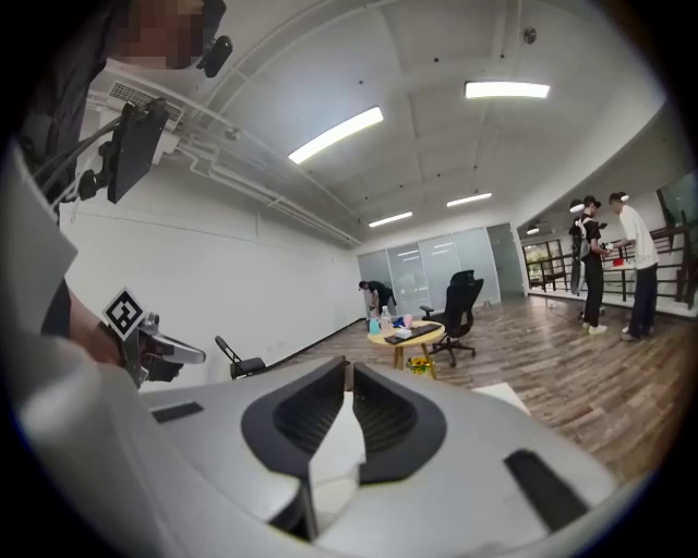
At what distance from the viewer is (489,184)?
12.365 ft

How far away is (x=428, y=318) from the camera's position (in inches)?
74.21

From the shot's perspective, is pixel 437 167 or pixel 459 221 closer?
pixel 437 167

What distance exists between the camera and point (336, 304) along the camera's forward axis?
176.27 inches

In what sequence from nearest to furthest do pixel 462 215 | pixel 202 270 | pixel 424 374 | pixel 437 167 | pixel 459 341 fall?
pixel 424 374 → pixel 202 270 → pixel 459 341 → pixel 437 167 → pixel 462 215

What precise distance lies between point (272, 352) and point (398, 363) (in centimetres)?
217.7

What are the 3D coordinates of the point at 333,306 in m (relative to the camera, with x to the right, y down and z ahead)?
(-0.397, 0.806, 4.302)

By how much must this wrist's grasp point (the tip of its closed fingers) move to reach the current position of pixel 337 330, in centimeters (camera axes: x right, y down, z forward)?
(-27.5, 139.6, 413.5)

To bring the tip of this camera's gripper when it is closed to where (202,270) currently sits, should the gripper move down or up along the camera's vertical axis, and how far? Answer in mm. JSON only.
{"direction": "up", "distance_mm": 128}

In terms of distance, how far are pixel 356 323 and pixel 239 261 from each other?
4.018 meters

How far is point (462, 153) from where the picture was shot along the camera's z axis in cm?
277.7

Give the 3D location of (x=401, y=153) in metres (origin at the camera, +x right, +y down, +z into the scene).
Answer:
(1.137, -2.614, 2.892)

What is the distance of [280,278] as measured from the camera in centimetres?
293.6

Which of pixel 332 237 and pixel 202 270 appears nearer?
pixel 202 270

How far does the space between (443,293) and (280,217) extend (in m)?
4.863

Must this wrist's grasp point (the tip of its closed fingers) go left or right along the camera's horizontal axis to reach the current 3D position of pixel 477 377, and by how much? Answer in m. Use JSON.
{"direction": "right", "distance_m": 1.303}

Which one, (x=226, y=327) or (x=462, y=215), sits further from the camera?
(x=462, y=215)

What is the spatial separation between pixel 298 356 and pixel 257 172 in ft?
11.624

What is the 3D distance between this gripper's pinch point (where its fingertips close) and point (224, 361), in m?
2.496

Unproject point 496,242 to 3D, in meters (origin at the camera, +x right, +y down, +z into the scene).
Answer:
(4.511, -1.037, 3.914)

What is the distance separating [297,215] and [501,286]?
229.22 inches

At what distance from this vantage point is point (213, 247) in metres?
1.889

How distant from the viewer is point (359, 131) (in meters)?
2.283

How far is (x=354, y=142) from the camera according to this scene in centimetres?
252.2

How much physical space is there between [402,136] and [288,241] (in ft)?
10.148

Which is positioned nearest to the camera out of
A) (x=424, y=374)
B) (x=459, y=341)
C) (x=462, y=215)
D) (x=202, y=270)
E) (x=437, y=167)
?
(x=424, y=374)

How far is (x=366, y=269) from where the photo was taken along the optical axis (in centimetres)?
569.1
